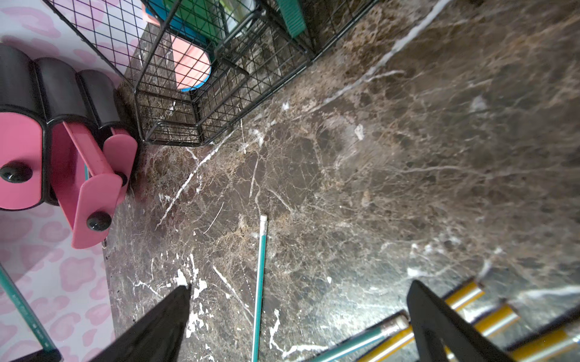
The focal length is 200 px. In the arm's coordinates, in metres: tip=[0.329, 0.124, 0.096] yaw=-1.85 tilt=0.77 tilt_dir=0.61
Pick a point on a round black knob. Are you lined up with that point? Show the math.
Round black knob: at (99, 220)
Going straight down, the gripper lands at: (358, 249)
Error right in the image ≈ -0.386 m
Error up in the image ≈ -0.011 m, after correcting for the viewing angle (in raw pixels, the point is above the landing spot)
Image right, in the arm's axes = (cos(yaw), sin(yaw)) = (cos(-1.85), sin(-1.85)) = (-0.276, -0.961)
Image up, in the arm's axes = (-sin(yaw), cos(yaw)) = (0.961, -0.276)
Move = error right · image right + error up · image up = -0.386 · (-0.276, -0.961) + (-0.011) · (0.961, -0.276) = (0.096, 0.374) m
Goal = tip + move = (0.329, 0.124) + (0.096, 0.374) = (0.425, 0.498) m
Length of the move = √(0.096² + 0.374²) = 0.386 m
Lined up (within 0.02 m)? 0.386 ≥ 0.02, so no
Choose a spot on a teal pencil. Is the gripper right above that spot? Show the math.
Teal pencil: at (264, 216)
Going straight down, the gripper lands at: (358, 249)
Error right in the image ≈ -0.096 m
Error up in the image ≈ 0.015 m
Image right, in the arm's axes = (cos(yaw), sin(yaw)) = (cos(-1.85), sin(-1.85)) = (-0.276, -0.961)
Image up, in the arm's axes = (-sin(yaw), cos(yaw)) = (0.961, -0.276)
Move = error right · image right + error up · image up = -0.096 · (-0.276, -0.961) + 0.015 · (0.961, -0.276) = (0.041, 0.088) m
Goal = tip + move = (0.329, 0.124) + (0.041, 0.088) = (0.370, 0.212) m
Length of the move = √(0.041² + 0.088²) = 0.097 m
Lined up (within 0.02 m)? 0.097 ≥ 0.02, so no
